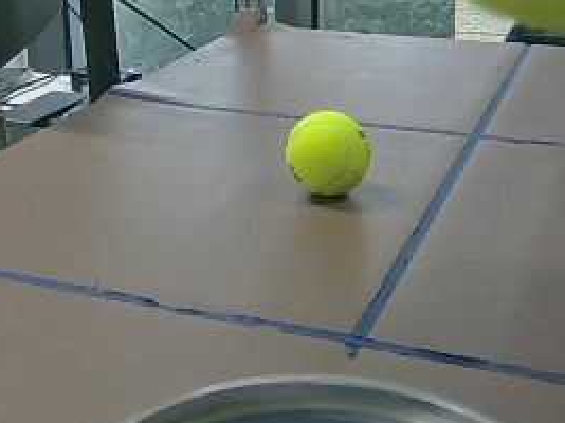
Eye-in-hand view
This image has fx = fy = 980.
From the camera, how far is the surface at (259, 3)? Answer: 1373 millimeters.
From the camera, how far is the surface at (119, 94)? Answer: 1084 millimeters.
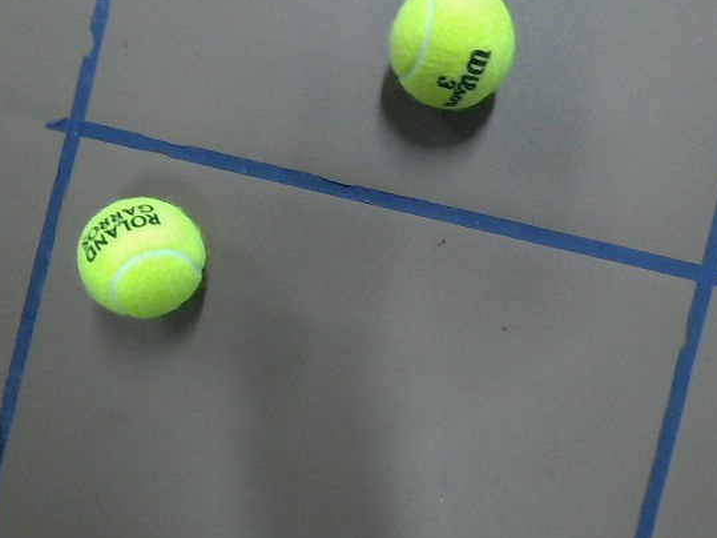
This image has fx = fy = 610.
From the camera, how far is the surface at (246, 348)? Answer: 386 millimeters.
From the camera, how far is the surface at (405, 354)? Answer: 379 millimeters.
